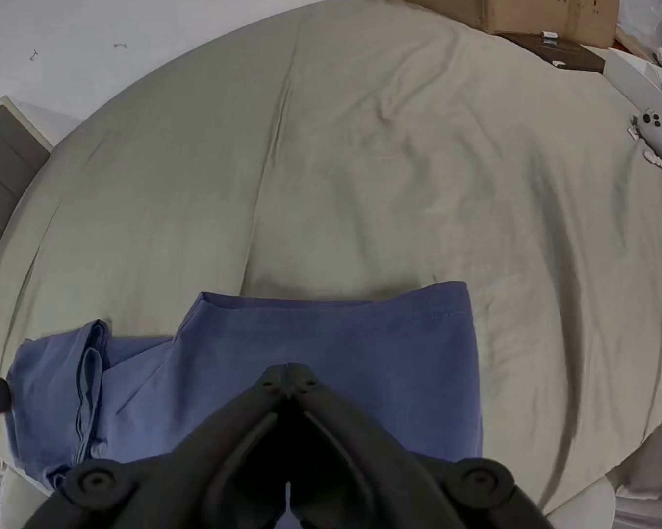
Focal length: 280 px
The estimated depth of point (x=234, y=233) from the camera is 22.6 centimetres.
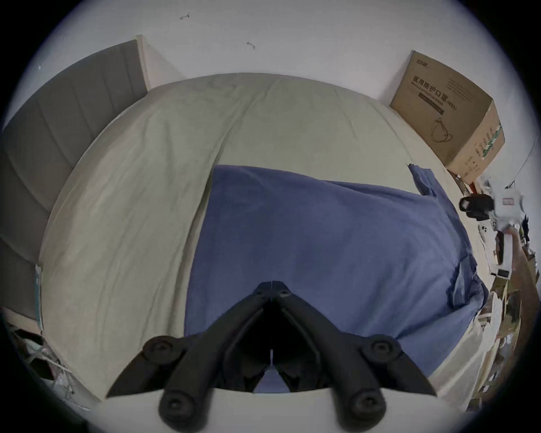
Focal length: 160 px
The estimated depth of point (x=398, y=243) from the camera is 18.8 centimetres.
